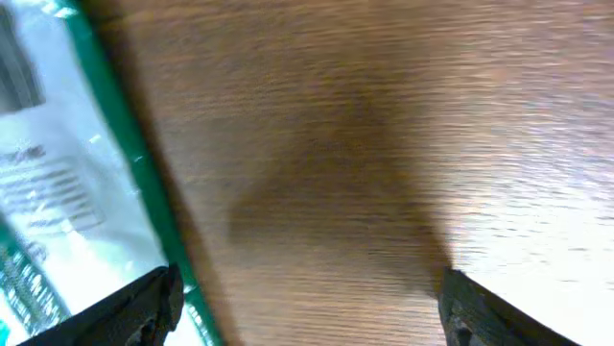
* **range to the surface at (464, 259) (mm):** 92
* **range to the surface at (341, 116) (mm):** 85
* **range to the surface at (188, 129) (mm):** 94
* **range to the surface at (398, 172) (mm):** 87
